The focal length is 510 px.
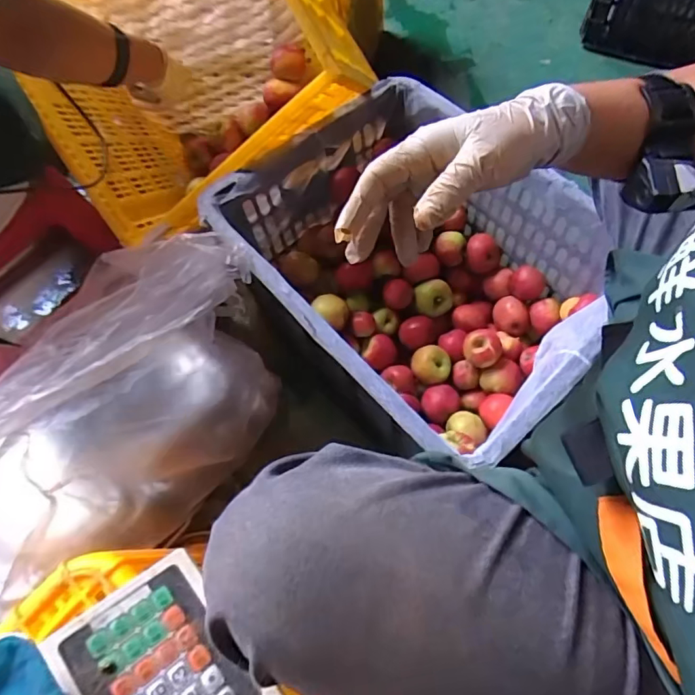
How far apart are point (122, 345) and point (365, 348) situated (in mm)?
323

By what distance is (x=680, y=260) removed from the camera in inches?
9.21

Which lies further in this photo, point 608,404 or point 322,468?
point 322,468

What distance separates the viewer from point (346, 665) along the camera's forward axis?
288 millimetres

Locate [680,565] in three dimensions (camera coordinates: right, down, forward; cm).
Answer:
(13.7, 8.9, 20.2)

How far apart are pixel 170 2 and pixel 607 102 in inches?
35.77

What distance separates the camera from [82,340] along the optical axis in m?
0.576

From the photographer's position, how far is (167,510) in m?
0.721

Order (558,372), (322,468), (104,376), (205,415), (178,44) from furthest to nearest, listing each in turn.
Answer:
(178,44)
(205,415)
(104,376)
(558,372)
(322,468)

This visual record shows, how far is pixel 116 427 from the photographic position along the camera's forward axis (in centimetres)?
61.6

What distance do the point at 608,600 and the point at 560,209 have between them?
0.490m

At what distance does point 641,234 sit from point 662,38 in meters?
1.038

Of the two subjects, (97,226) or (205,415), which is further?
(97,226)

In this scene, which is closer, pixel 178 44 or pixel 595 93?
pixel 595 93

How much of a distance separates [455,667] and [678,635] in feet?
0.416

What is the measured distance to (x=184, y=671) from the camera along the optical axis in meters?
0.416

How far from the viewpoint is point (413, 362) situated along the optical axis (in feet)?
2.486

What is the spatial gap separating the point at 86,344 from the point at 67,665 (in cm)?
28.9

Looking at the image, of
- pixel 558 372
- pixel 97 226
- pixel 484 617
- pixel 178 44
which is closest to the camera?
pixel 484 617

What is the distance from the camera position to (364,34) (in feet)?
3.761

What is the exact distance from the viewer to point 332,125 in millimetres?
714

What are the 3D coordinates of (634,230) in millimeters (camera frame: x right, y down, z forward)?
(297, -121, 486)

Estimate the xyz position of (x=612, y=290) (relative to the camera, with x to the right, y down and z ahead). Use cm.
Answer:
(29.7, -6.4, 53.3)
